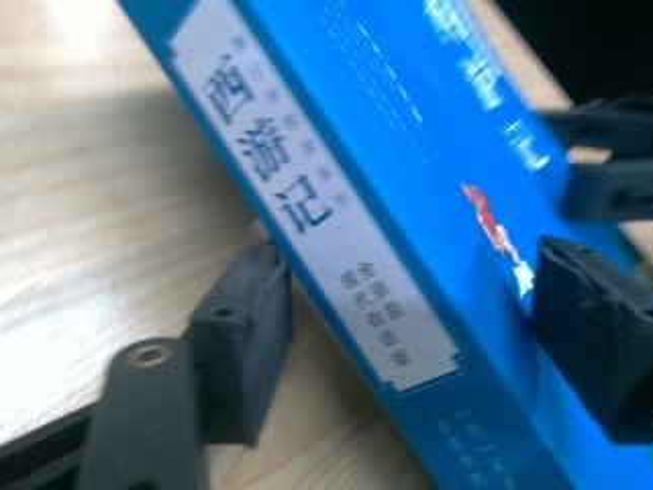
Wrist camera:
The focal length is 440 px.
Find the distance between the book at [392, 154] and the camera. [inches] Around 3.4 inches.
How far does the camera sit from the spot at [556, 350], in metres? It's roughly 0.086 metres from the lens.
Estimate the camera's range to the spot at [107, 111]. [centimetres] It's 13.8 centimetres away.
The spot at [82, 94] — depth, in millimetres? Estimated at 136 millimetres.
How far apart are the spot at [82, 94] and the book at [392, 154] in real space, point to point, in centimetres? Estimated: 10.2 centimetres.
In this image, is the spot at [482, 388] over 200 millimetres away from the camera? no
